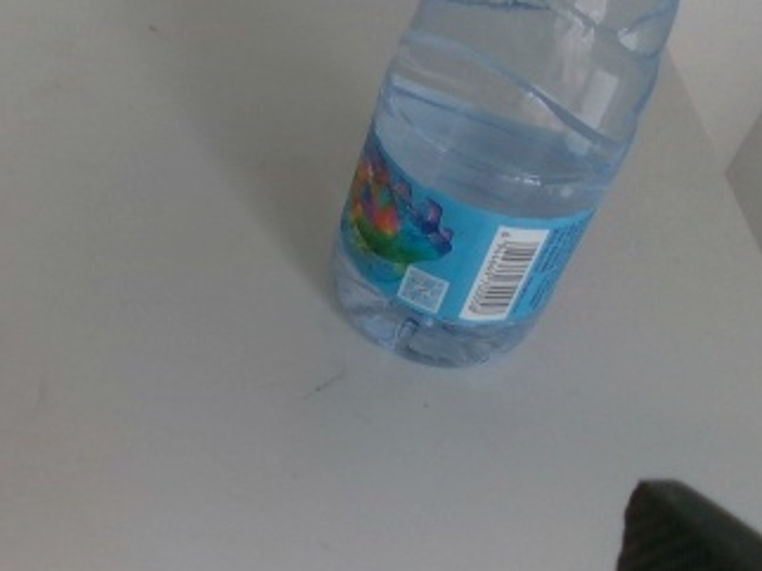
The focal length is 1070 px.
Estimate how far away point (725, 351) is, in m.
0.341
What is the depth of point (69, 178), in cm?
33.8
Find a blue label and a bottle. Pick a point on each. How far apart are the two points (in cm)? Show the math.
Blue label: pixel (462, 261), depth ≈ 27.4 cm
Bottle: pixel (524, 62), depth ≈ 25.1 cm
Gap in the image plane ≈ 4.7 cm
Depth gap = 27.4 - 25.1 = 2.3 cm
Straight-line distance = √(gap in the image plane² + depth gap²) = √(4.7² + 2.3²) = 5.2 cm
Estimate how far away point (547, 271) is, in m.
0.281
